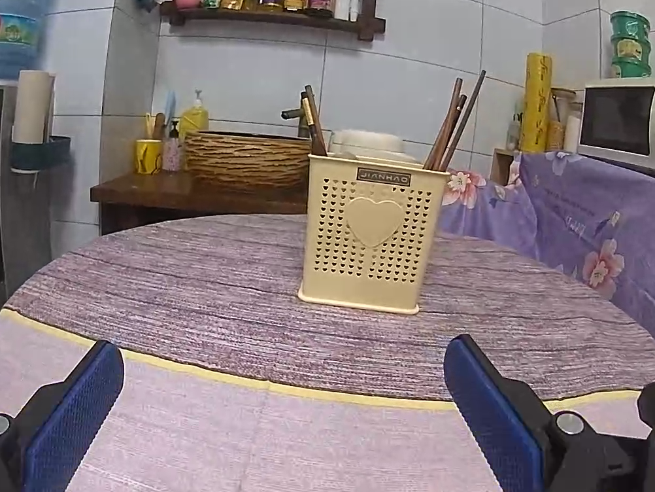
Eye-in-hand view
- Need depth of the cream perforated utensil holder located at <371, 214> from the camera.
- Estimated at 38.6 centimeters.
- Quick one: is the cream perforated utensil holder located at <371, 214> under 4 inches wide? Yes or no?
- no
